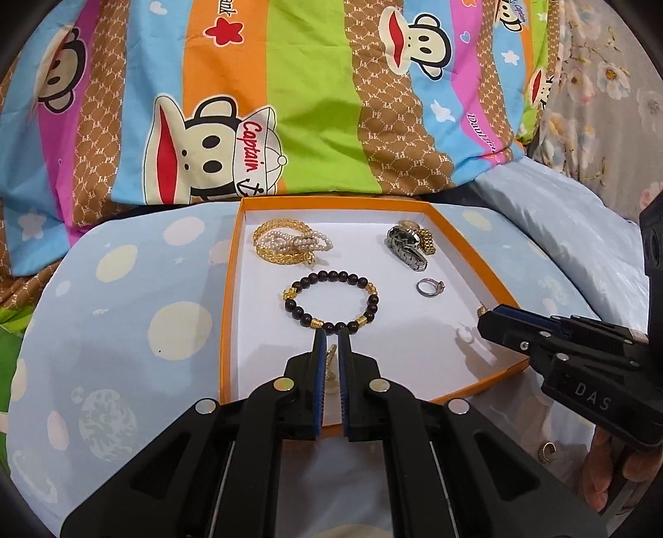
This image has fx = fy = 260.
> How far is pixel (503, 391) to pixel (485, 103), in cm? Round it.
70 centimeters.
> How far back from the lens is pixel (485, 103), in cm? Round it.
49 centimeters.
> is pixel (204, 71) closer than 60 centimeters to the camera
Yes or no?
Yes.
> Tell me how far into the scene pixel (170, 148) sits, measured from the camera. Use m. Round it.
0.27 meters.
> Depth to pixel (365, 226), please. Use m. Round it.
0.27 meters.
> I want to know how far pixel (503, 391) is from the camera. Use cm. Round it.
14 centimeters.
